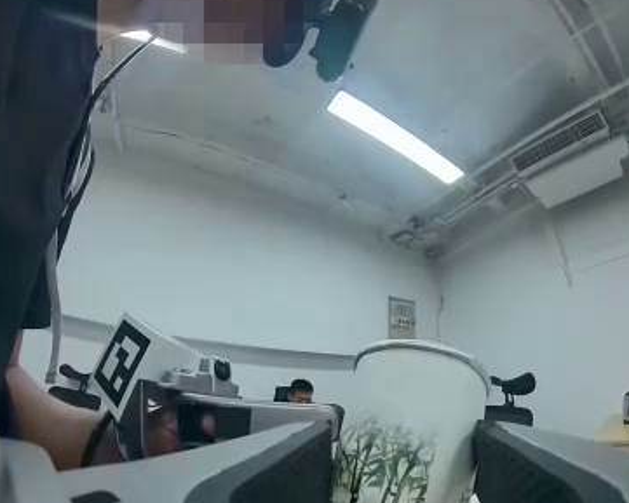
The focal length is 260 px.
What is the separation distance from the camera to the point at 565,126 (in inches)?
55.69

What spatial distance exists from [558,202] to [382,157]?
6.197ft

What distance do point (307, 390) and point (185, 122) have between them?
279.3 cm

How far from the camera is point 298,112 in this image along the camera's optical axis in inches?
94.38

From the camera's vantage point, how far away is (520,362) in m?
1.990

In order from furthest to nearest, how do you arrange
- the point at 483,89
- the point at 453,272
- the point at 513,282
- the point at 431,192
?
the point at 453,272 → the point at 431,192 → the point at 513,282 → the point at 483,89

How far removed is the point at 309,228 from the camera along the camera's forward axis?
3.214 metres

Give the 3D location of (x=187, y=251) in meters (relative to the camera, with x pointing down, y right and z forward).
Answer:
(-0.026, -1.233, 2.630)

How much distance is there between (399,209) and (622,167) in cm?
257.8

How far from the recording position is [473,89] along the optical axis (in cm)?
188.3

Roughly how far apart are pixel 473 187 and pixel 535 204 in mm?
787

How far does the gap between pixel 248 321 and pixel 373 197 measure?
1.961 meters

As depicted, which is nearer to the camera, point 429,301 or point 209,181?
point 209,181

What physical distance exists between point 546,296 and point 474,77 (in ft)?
7.244

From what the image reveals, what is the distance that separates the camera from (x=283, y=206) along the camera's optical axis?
10.508ft

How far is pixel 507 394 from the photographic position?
1087 millimetres

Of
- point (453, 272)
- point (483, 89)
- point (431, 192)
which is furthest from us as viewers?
point (453, 272)

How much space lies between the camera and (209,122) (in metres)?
2.593

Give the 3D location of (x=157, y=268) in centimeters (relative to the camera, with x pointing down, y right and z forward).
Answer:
(11.7, -146.7, 247.0)

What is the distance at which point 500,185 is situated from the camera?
2.327 m

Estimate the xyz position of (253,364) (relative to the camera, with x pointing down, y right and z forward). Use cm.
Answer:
(106.0, -63.2, 248.1)

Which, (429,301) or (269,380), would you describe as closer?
(269,380)
